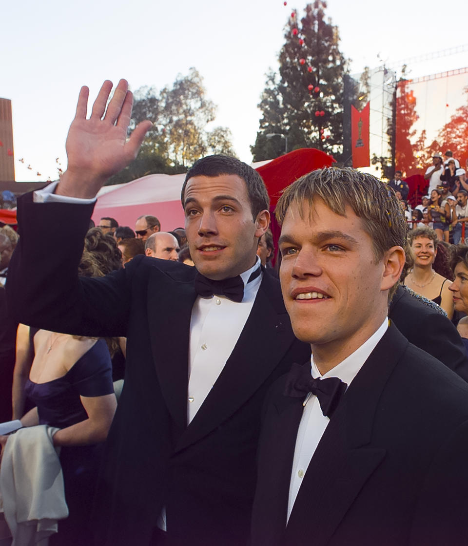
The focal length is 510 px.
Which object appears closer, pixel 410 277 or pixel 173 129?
pixel 410 277

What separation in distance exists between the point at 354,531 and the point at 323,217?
739 millimetres

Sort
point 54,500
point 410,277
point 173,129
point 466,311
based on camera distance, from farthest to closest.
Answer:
point 173,129 > point 410,277 > point 466,311 > point 54,500

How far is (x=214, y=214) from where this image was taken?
2.01m

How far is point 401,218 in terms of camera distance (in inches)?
55.8

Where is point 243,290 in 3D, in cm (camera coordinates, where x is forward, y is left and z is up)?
(203, -4, -7)

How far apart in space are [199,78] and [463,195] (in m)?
37.2

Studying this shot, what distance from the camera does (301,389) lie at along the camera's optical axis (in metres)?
1.38

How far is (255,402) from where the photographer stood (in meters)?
1.76

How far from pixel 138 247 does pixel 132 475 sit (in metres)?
3.99

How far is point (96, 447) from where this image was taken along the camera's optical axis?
8.73 feet

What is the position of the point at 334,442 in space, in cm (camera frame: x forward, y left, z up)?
(124, -24, -41)

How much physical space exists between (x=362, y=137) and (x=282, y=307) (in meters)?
19.5

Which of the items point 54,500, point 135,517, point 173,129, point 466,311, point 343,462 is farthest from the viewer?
point 173,129

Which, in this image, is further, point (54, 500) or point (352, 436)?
point (54, 500)

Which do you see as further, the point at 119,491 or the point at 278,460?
the point at 119,491

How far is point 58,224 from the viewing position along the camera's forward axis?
1417 mm

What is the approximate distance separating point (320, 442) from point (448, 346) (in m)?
0.67

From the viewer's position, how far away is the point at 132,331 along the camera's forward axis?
201 centimetres

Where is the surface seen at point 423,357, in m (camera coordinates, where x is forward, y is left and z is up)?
(1.29, -0.48, -0.21)

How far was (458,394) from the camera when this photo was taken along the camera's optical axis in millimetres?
1133

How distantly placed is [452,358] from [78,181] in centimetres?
129

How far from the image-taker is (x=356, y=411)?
1.24m
